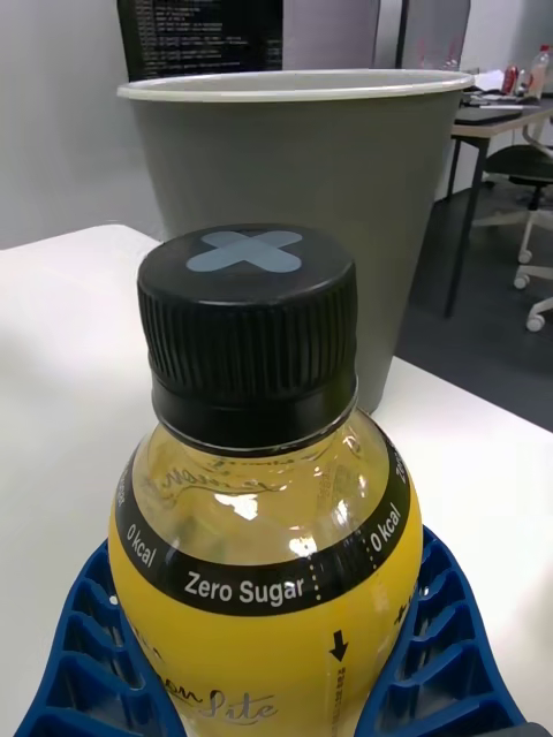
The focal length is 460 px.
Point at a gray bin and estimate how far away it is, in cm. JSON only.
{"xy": [371, 162], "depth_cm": 21.9}
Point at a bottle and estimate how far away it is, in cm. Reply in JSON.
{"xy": [264, 546], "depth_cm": 7.9}
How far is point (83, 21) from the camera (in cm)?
131.3
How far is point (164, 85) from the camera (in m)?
0.312
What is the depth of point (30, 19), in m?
1.232
